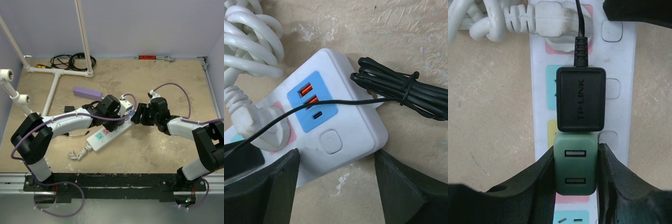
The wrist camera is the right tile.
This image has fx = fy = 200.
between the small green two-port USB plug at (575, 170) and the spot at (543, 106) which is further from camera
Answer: spot at (543, 106)
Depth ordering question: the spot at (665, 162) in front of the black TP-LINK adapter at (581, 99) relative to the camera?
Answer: no
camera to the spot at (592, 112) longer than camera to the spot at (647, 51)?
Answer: no
